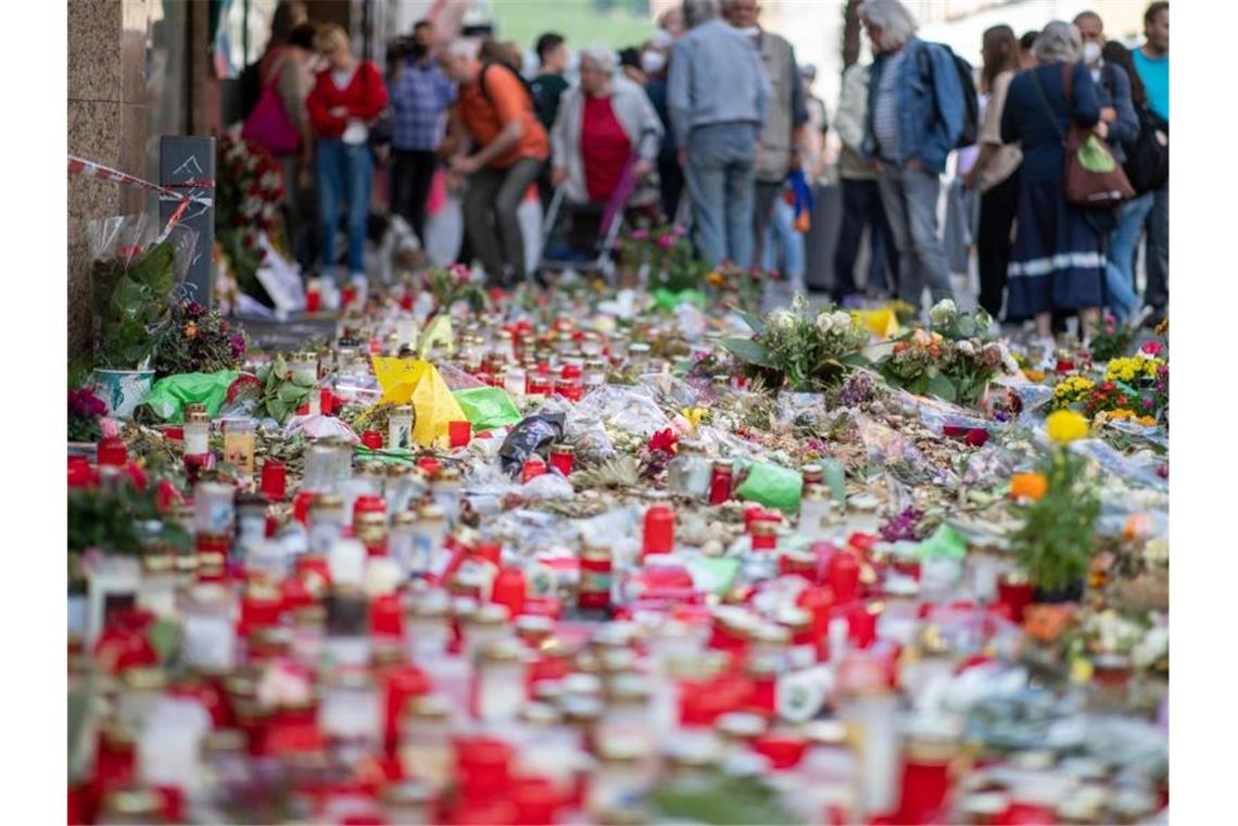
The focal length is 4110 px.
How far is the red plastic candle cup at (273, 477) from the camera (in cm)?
1163.4
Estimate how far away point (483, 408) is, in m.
14.547
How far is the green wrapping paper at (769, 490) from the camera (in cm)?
1187.9
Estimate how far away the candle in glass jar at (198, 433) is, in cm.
1215.4
